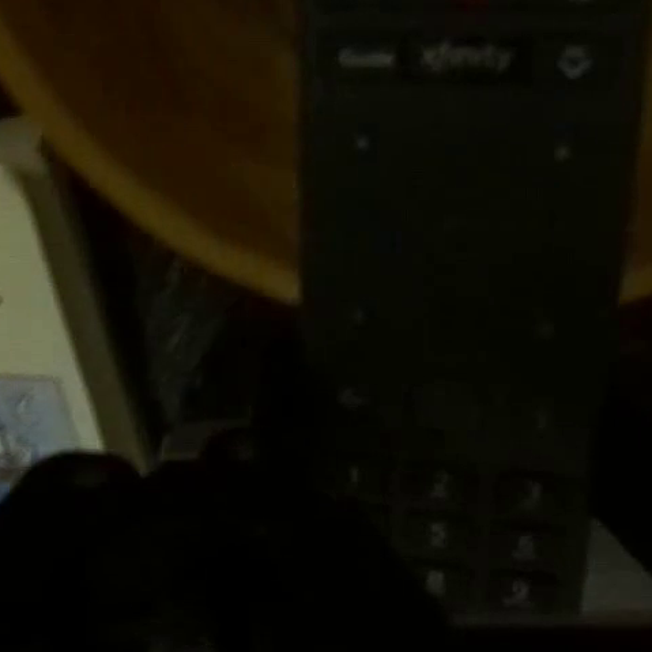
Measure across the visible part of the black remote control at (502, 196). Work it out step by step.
Real size: about 4.3 cm
Endpoints: (299, 195), (630, 197)
Size in the image = sqrt((630 - 299)^2 + (197 - 195)^2) = 331 px
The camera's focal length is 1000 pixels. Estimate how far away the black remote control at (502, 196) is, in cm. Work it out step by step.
Distance = focal length * real size / size in the image = 1000 * 4.3 / 331 = 13.0 cm
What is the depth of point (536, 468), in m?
0.145
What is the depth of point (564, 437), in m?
0.143
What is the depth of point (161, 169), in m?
0.248
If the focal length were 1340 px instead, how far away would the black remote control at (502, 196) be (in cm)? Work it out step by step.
Distance = focal length * real size / size in the image = 1340 * 4.3 / 331 = 17.4 cm
